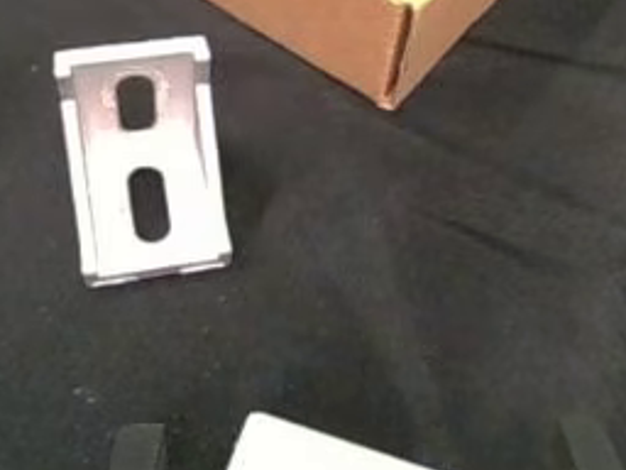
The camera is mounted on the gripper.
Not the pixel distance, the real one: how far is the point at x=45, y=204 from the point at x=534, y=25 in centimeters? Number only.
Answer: 15.3
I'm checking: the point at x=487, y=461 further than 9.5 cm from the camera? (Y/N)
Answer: Y
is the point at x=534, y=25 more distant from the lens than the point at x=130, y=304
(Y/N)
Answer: Y
